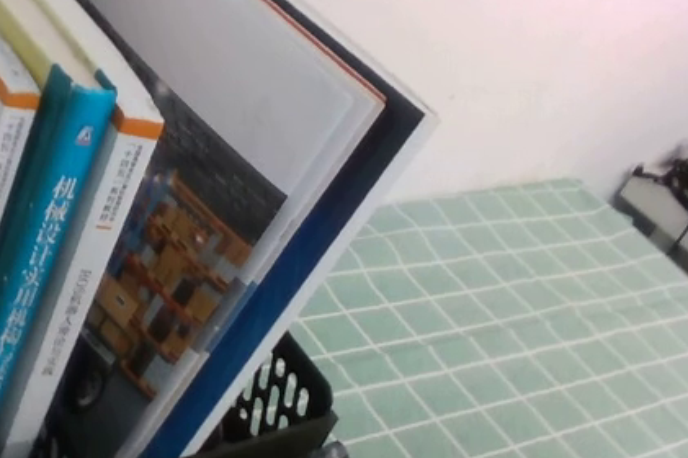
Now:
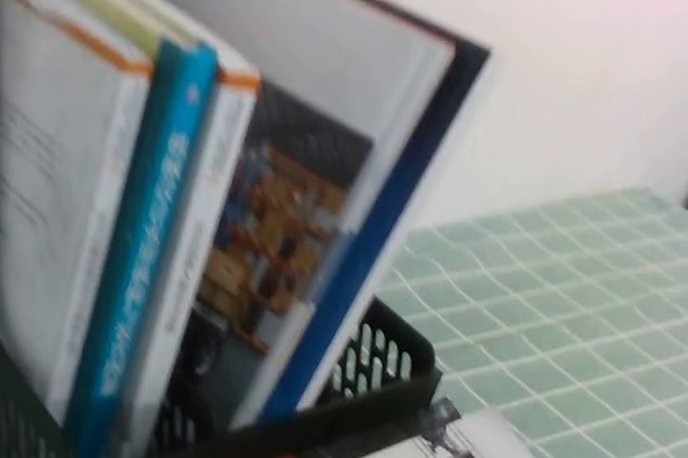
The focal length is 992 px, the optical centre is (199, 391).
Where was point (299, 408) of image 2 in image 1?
[183, 456]
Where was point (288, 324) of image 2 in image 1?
[178, 372]
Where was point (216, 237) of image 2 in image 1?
[109, 268]
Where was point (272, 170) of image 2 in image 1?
[175, 203]
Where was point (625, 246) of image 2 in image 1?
[547, 249]
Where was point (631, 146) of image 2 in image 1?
[568, 141]
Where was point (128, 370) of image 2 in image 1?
[0, 409]
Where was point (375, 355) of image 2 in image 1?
[273, 383]
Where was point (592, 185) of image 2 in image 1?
[524, 177]
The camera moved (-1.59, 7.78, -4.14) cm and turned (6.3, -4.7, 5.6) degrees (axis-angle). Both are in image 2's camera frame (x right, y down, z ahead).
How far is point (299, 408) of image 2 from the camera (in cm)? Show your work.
Same point in image 1: (183, 456)
Lens distortion: small
With the camera's turn undone = (183, 456) rotated by (-6.3, 4.7, -5.6) degrees = (277, 564)
Disparity in y = 564 − 408 = 156 px
Pixels from centre = 564 − 391 = 173 px
Depth = (focal length × move down − pixels from centre × move ahead) ÷ disparity = (992 × 7.78 − 173 × (-4.14)) ÷ 156 = (7717.76 − (-716.22)) ÷ 156 = 8433.98 ÷ 156 = 54.1 cm
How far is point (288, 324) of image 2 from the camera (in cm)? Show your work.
Same point in image 1: (178, 372)
Lens distortion: small
With the camera's turn undone = (178, 372) rotated by (-6.3, 4.7, -5.6) degrees = (263, 479)
Disparity in y = 479 − 324 = 155 px
Pixels from centre = 479 − 391 = 88 px
Depth = (focal length × move down − pixels from centre × move ahead) ÷ disparity = (992 × 7.78 − 88 × (-4.14)) ÷ 155 = (7717.76 − (-364.32)) ÷ 155 = 8082.08 ÷ 155 = 52.1 cm
